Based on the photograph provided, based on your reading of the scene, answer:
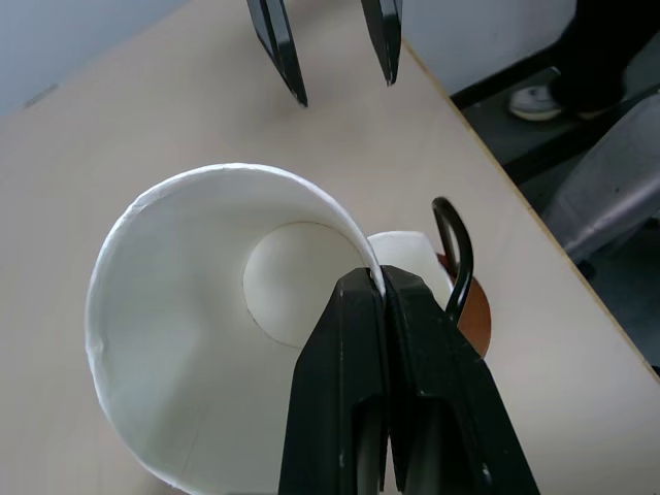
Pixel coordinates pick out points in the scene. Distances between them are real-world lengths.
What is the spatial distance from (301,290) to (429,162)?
0.22m

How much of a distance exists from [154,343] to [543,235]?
0.27m

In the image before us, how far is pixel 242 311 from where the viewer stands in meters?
0.16

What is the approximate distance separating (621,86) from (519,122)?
22.5cm

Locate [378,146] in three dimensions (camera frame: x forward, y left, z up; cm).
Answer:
(35.9, -4.3, 9.1)

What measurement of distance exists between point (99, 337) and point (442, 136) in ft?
1.02

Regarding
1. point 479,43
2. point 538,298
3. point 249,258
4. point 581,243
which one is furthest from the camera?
point 479,43

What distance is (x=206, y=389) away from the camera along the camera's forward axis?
122 mm

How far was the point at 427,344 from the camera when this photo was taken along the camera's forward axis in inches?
2.61

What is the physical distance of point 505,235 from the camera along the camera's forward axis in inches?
11.58

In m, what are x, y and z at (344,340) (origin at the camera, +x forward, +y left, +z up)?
(0.067, -0.002, -0.015)

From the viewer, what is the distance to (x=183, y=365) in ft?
0.40

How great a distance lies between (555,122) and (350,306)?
1.09 metres

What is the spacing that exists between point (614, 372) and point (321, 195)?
0.25 meters

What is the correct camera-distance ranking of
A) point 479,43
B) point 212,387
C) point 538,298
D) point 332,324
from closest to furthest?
1. point 332,324
2. point 212,387
3. point 538,298
4. point 479,43

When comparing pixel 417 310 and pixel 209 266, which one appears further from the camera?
pixel 209 266

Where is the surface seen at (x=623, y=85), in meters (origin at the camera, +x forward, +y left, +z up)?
(0.930, -0.681, 0.385)

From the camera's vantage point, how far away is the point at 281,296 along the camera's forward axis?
0.16 metres

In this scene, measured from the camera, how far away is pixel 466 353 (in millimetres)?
66

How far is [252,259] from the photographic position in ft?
0.52

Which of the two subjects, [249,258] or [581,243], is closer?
[249,258]

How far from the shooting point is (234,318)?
15.4 cm

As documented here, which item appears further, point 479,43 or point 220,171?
point 479,43
